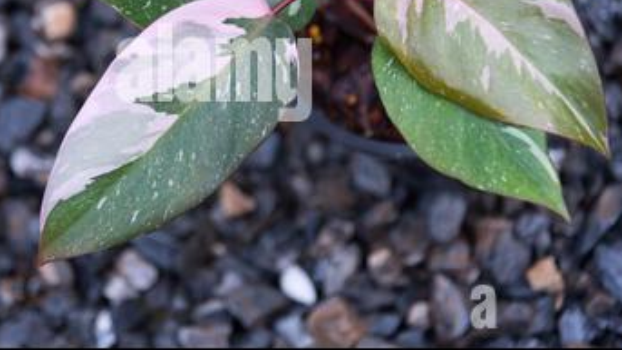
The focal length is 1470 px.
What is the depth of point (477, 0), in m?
0.497
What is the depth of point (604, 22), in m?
0.662
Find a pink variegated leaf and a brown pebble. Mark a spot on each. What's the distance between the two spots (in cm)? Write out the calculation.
Pink variegated leaf: pixel (167, 122), depth ≈ 49.4 cm
Brown pebble: pixel (336, 325), depth ≈ 64.8 cm
Offset in the image plane ≈ 11.5 cm
Depth offset = 64.8 - 49.4 = 15.4 cm
Distance = √(offset in the image plane² + depth offset²) = √(11.5² + 15.4²) = 19.2 cm
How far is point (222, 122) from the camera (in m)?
0.497
